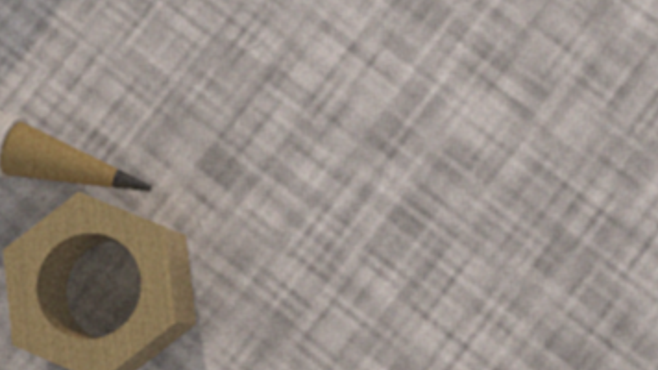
**Tell me how far into the scene the spot at pixel <139, 335> sits, measured from the camera. I need it in cm. Tell me briefly.**
Depth: 27 cm.

**Depth reading at the nut near <48, 280>? I need it in cm. Tell me briefly.**
Estimated at 28 cm.

**What's the depth of the spot at pixel <566, 78> in this frame? I need it in cm. Answer in a sentence.**
It's roughly 29 cm from the lens.

**Need depth of the spot at pixel <522, 108> from the camera. I need it in cm. Answer in a sentence.**
The camera is 29 cm from the spot at pixel <522, 108>.

**From the camera, how far is the spot at pixel <254, 98>? I need it in cm. Answer in a sentence.**
That's 30 cm.

**What distance separates the spot at pixel <178, 15> from the camera? I need it in cm. Tell me briefly.**
Approximately 30 cm.

**From the camera, how far is the spot at pixel <200, 222>? I need it in cm. Tell me briefly.**
About 29 cm.

